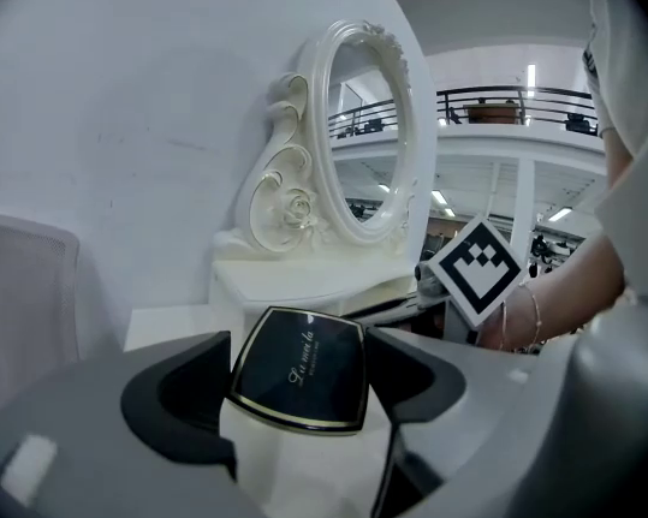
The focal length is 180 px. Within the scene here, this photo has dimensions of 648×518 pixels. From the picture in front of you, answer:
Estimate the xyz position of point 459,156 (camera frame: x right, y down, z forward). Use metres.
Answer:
(2.266, -1.601, 2.378)

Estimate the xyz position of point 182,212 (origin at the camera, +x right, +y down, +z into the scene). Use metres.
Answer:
(-0.203, -0.066, 0.209)

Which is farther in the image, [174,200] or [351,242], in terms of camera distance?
[351,242]

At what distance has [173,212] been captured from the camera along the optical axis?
0.657 feet

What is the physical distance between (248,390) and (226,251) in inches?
8.02

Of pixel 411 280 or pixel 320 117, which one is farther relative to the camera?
pixel 411 280

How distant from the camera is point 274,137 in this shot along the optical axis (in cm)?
25.2

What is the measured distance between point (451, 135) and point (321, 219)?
131.65 inches

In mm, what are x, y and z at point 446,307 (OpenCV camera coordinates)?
(96, 38, 130)

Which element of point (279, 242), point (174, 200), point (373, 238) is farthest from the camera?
point (373, 238)

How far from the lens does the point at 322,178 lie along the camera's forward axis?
0.314 m

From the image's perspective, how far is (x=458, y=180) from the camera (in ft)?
10.758

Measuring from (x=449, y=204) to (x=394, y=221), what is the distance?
15.089 feet

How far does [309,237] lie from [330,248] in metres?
0.071

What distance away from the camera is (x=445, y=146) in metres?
2.390

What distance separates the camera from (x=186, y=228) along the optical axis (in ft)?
0.723

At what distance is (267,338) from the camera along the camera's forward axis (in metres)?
0.100

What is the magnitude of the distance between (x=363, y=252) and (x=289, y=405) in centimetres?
45.9

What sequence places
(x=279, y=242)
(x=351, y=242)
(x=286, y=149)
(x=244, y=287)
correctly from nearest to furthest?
(x=244, y=287) → (x=286, y=149) → (x=279, y=242) → (x=351, y=242)

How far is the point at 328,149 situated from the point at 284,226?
166 millimetres

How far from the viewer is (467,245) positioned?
131 millimetres

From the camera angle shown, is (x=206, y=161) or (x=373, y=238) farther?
(x=373, y=238)

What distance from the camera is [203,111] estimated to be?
18.3 cm
